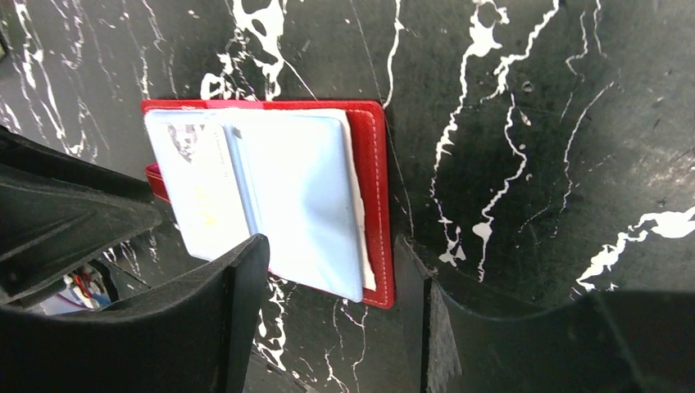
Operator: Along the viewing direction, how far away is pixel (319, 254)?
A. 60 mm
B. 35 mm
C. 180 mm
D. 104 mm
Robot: C
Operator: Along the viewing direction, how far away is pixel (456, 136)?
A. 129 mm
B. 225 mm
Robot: A
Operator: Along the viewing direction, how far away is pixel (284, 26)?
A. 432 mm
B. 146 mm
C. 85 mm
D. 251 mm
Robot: B
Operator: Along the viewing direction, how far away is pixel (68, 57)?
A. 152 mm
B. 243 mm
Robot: B
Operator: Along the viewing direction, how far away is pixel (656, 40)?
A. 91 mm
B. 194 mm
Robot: A
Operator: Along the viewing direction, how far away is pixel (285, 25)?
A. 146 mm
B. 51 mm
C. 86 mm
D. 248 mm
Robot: A
